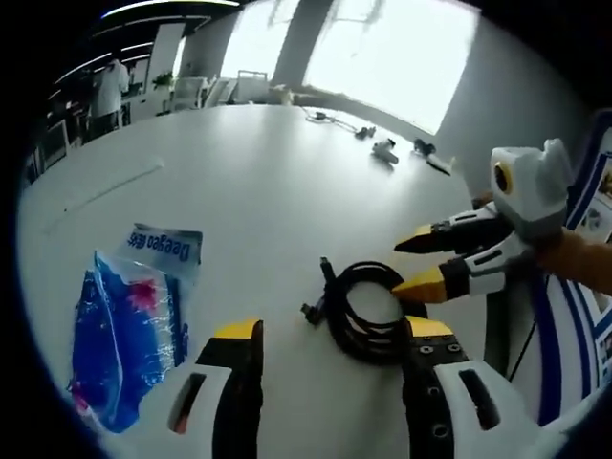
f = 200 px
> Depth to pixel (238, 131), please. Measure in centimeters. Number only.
47.7
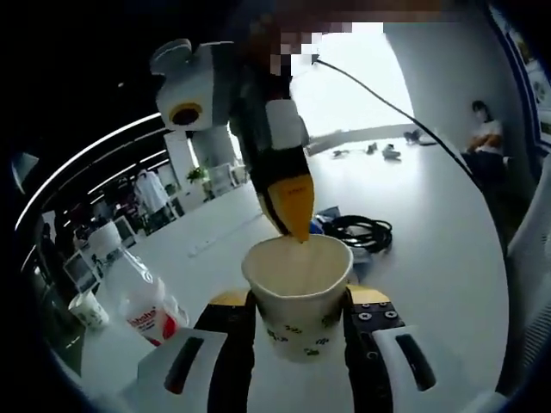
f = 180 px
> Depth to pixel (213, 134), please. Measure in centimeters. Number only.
449.3
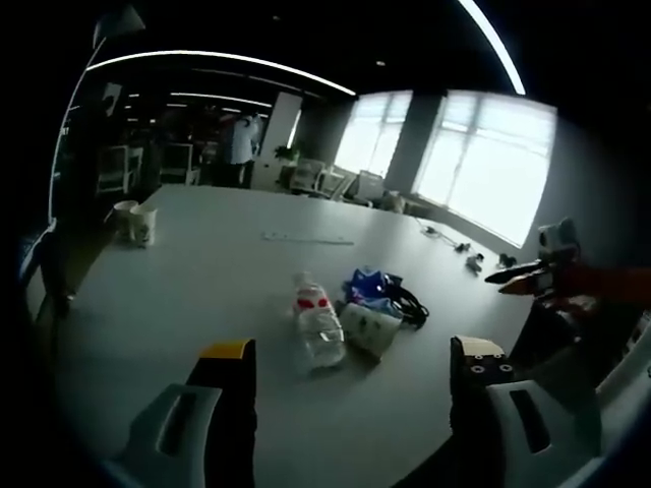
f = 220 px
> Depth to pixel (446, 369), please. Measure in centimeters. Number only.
30.3
